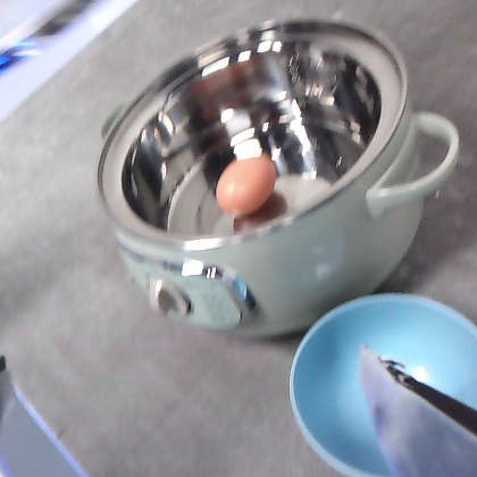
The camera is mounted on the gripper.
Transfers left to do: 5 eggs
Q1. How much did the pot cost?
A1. Can't tell from the photo.

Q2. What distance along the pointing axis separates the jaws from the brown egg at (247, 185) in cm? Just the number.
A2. 30.0

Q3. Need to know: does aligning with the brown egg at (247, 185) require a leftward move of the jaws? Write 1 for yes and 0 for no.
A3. 0

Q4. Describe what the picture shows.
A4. A brown egg sits inside a pale green pot with a shiny metal interior on a grey surface, next to a blue bowl, with gripper fingers at the edges of the view.

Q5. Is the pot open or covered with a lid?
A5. The pot is open, with no lid on it.

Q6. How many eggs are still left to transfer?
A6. There are 5 eggs left to transfer.

